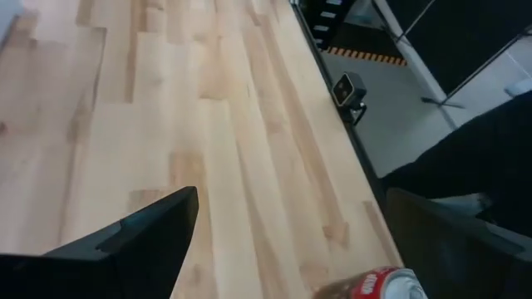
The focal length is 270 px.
- If I want the jaws centered on the red cola can at (x=391, y=282) vertically in the wrist view, how far up or down do I go?
- down: 9.8 cm
- Distance the end effector must still advance to draw even with the red cola can at (x=391, y=282)?
- around 5.1 cm
- The red cola can at (x=391, y=282) on the left side of the tool? True or false?
- false
